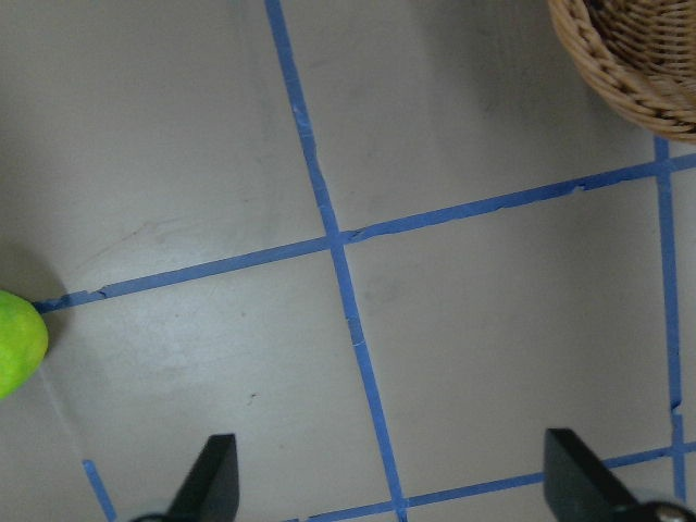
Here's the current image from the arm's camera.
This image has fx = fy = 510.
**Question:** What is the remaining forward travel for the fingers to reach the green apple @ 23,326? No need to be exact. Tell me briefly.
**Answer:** The green apple @ 23,326: 188 mm.

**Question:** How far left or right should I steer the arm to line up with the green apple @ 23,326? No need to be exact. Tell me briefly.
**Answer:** Maybe 242 mm to the left.

